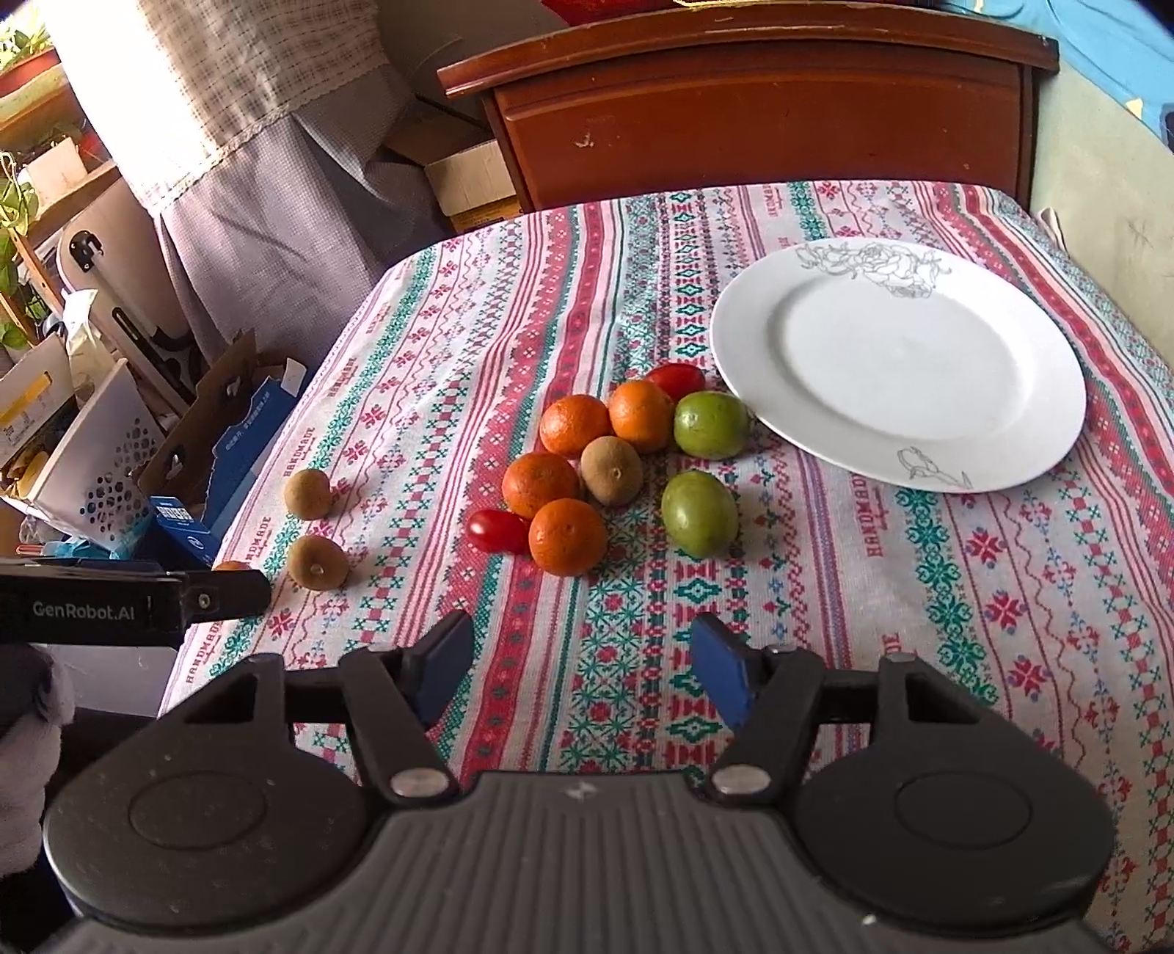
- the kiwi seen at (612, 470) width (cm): 3
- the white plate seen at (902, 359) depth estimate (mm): 234
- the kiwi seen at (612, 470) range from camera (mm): 220
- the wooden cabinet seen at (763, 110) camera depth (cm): 32
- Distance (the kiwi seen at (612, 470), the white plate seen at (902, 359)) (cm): 16
